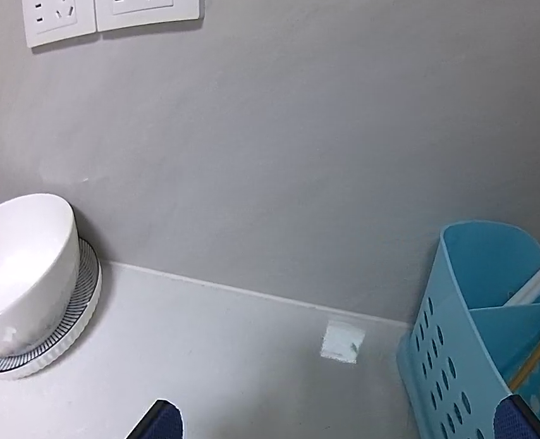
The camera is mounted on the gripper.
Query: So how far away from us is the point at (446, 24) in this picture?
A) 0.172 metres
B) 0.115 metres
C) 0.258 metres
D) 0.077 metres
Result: A)
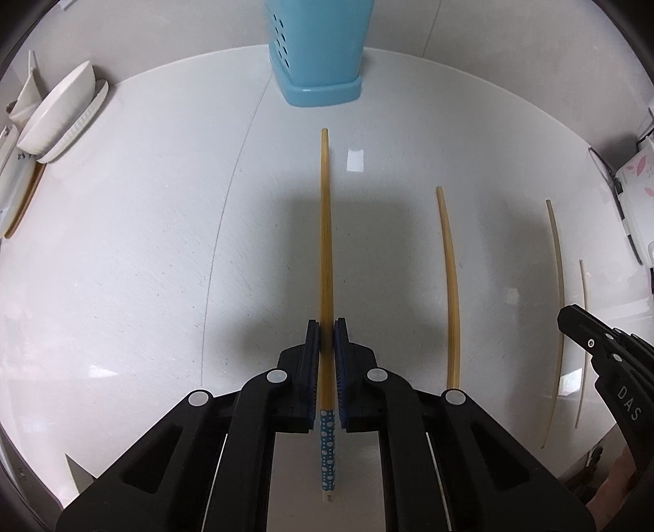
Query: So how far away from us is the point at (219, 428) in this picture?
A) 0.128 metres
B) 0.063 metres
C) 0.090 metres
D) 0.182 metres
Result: B)
